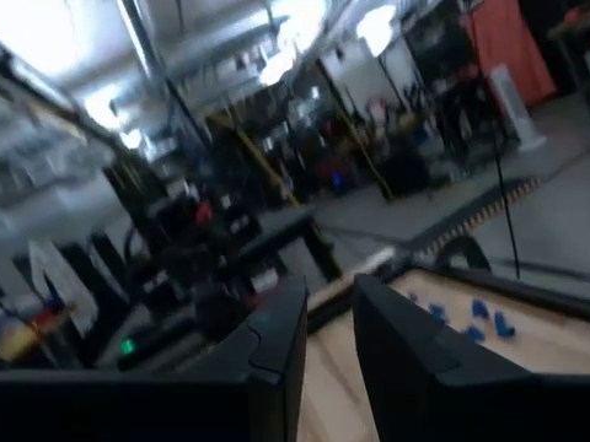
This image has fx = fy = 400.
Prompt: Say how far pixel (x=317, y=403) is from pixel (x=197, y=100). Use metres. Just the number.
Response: 4.97

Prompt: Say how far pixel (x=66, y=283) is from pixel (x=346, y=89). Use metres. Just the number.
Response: 3.95

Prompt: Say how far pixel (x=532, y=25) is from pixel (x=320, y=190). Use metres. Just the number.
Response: 3.12

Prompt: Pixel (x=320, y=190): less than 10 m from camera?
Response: Yes.

